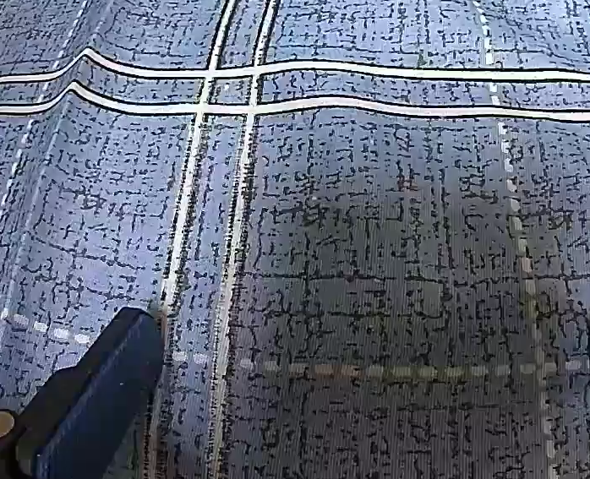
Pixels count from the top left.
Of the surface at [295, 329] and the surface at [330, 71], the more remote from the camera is the surface at [330, 71].
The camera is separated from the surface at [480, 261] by 11.7cm.
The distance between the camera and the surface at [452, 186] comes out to 12.6cm.
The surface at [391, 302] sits 11.6cm from the camera.
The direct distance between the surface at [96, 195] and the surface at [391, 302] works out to 8.6cm.
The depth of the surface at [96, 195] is 14.1cm.
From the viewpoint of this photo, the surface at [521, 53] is 13.9cm away.
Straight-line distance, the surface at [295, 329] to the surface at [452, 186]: 5.3cm.
